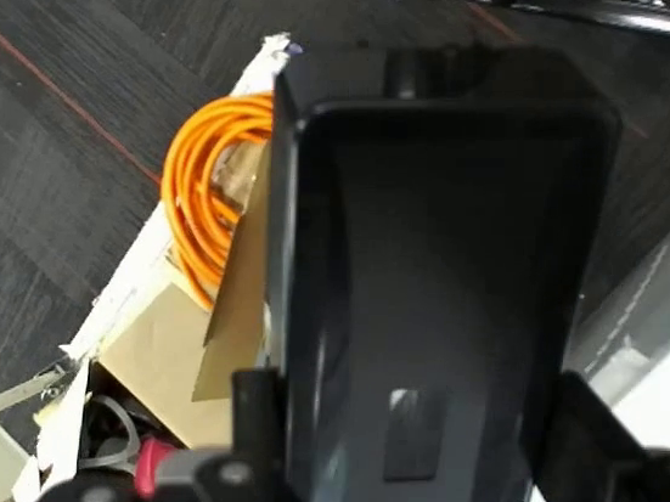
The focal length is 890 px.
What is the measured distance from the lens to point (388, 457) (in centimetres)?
15.3

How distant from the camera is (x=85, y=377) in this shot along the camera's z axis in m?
1.272

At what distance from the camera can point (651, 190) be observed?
1473 mm

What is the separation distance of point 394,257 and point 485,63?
3.1 cm

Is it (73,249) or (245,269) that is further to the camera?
(73,249)

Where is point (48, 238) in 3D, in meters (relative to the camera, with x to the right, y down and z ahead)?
(-0.623, -0.027, 1.894)

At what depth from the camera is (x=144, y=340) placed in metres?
1.275

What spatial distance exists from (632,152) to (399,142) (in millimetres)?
1428

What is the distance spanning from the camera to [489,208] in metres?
0.134

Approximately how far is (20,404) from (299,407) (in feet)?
5.688

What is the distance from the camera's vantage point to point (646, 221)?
148.3 centimetres

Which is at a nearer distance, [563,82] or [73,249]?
[563,82]

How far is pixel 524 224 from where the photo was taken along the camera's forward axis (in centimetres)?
13.6

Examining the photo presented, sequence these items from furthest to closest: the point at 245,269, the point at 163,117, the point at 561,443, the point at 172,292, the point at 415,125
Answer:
the point at 163,117, the point at 172,292, the point at 245,269, the point at 561,443, the point at 415,125

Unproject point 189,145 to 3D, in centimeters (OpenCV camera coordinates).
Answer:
(-23.9, -17.2, 145.6)

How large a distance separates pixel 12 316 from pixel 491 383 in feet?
6.545

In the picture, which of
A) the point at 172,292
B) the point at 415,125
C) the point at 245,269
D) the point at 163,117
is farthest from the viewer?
the point at 163,117

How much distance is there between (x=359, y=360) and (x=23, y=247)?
6.286 feet

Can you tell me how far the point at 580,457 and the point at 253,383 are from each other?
2.14 inches

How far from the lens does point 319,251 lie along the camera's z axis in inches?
5.25

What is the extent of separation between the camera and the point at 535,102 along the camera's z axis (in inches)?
5.08

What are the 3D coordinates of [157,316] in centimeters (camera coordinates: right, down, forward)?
(-26.2, 9.7, 129.3)

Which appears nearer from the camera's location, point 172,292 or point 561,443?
point 561,443
